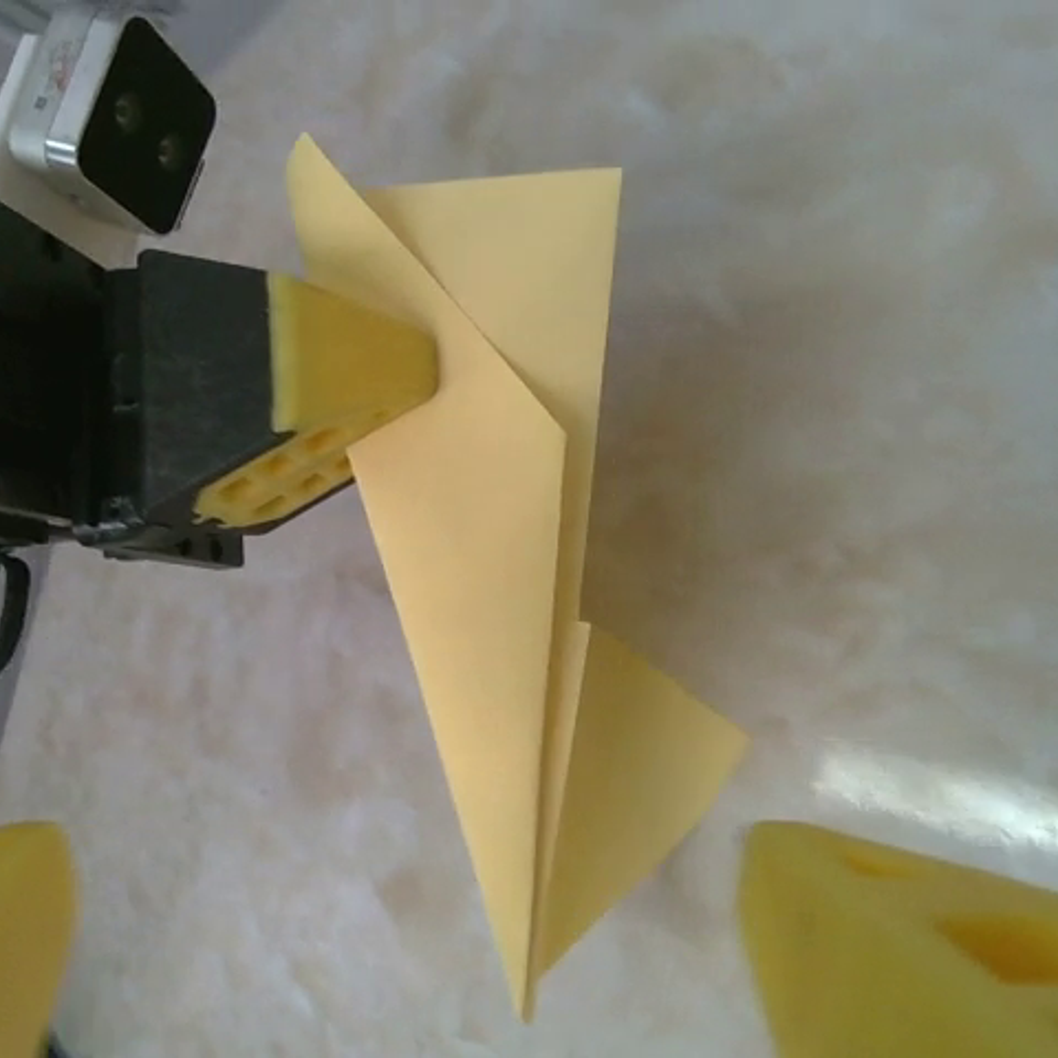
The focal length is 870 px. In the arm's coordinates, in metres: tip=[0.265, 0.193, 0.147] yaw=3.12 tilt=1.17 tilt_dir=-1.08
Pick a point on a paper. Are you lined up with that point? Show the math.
Paper: at (580, 759)
Spot straight below the gripper: (923, 915)
Error right in the image ≈ -0.036 m
Error up in the image ≈ 0.029 m
Image right, in the arm's axes = (cos(yaw), sin(yaw)) = (cos(3.12), sin(3.12)) = (-1.000, 0.022)
Image up, in the arm's axes = (-sin(yaw), cos(yaw)) = (-0.022, -1.000)
Move = error right × image right + error up × image up = -0.036 × (-1.000, 0.022) + 0.029 × (-0.022, -1.000) = (0.035, -0.030) m
Goal = tip + move = (0.265, 0.193) + (0.035, -0.030) = (0.300, 0.163) m
Length of the move = √(0.035² + (-0.030)²) = 0.046 m
Lined up (within 0.02 m)? 0.046 ≥ 0.02, so no
